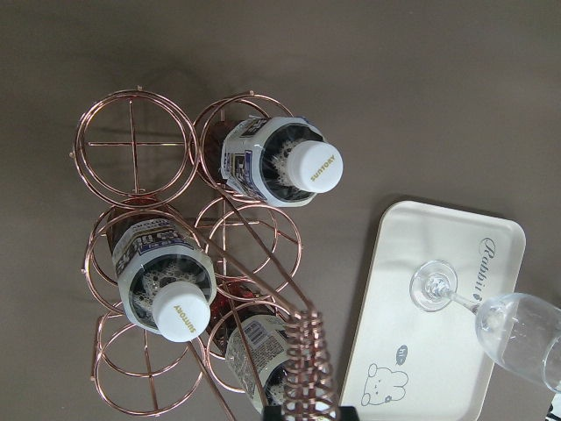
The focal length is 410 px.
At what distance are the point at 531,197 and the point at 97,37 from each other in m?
0.565

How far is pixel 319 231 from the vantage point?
1.595 ft

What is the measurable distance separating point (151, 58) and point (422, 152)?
330 millimetres

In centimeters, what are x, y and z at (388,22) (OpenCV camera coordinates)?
(12.4, -21.9, 46.8)

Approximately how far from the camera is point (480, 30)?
49.9cm

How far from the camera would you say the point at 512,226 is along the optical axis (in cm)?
54.9

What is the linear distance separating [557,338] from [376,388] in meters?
0.258

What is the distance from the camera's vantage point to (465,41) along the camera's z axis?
0.496 m

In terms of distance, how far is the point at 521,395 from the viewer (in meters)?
0.608

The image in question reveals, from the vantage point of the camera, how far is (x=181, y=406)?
47.4 centimetres

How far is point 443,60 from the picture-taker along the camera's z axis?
49.2 cm

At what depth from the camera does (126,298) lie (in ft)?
0.883

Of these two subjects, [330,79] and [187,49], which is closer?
[187,49]

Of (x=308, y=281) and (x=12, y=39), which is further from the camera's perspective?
(x=308, y=281)

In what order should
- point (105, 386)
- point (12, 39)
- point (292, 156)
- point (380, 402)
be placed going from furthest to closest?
1. point (380, 402)
2. point (105, 386)
3. point (12, 39)
4. point (292, 156)

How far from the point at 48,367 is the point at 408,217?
443 mm

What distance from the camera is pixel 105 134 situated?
41.2 centimetres

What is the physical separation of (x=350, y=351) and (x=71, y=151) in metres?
0.398

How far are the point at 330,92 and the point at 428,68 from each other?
0.420 feet

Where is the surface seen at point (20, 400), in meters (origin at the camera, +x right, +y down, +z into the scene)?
(-0.276, 0.198, 0.428)

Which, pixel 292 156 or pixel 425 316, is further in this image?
pixel 425 316

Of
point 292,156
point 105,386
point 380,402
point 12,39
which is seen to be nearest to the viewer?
point 292,156

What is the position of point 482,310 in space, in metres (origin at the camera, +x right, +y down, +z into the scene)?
(0.206, 0.099, 0.416)
